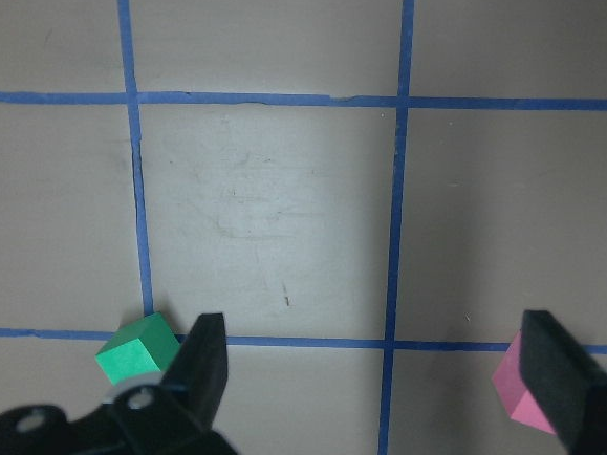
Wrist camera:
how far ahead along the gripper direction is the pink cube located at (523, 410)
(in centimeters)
24.8 cm or so.
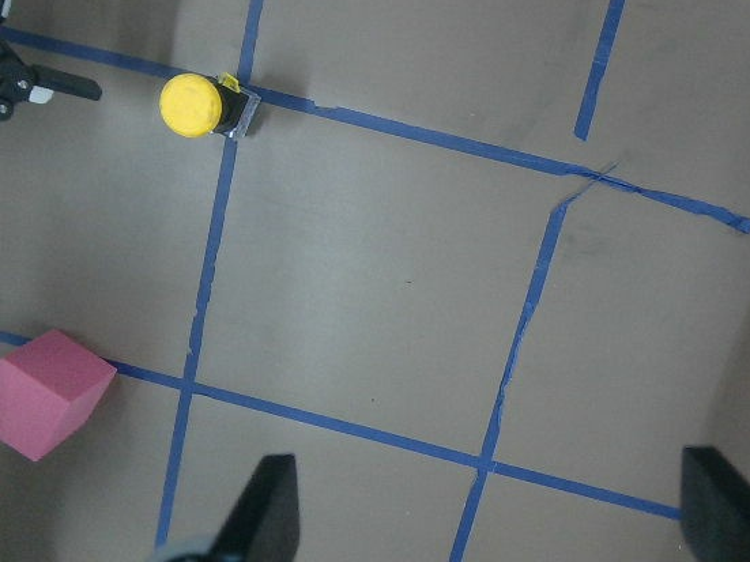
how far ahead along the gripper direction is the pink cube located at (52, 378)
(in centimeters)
29.1 cm or so.
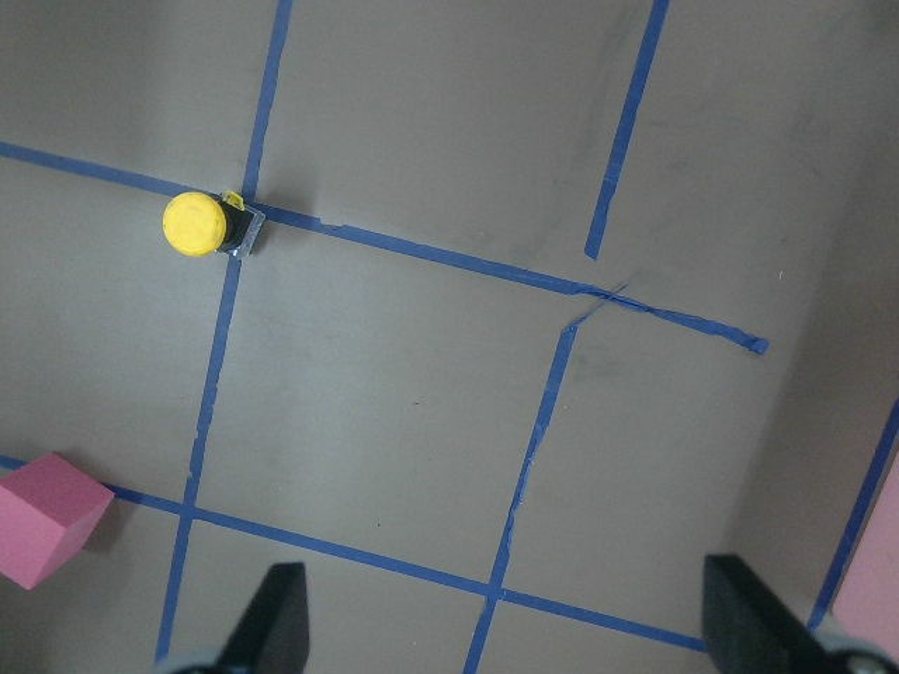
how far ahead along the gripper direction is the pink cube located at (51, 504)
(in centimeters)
29.0 cm or so.
